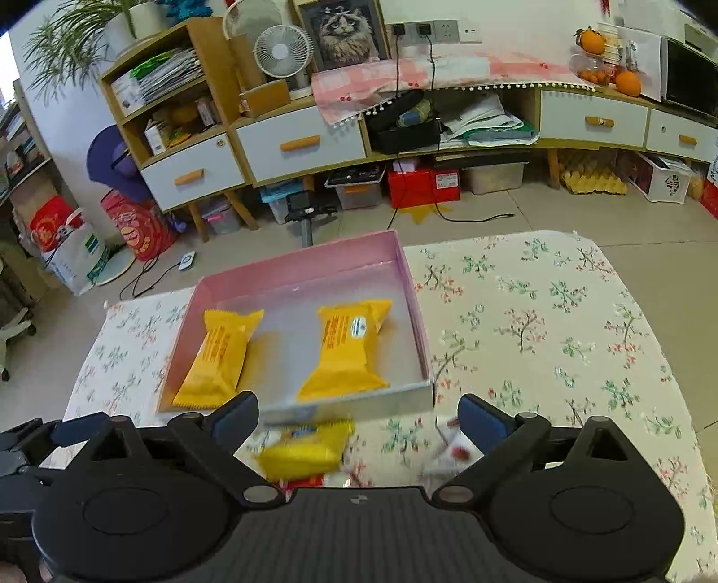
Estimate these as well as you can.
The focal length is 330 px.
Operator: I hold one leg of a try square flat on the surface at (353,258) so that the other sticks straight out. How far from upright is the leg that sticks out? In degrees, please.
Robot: 84
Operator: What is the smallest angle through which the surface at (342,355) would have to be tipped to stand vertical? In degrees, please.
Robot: 86
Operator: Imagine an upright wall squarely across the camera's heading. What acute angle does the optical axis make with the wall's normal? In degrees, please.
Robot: 43
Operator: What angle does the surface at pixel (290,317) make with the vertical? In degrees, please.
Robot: 88
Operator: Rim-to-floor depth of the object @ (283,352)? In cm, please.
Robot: 5
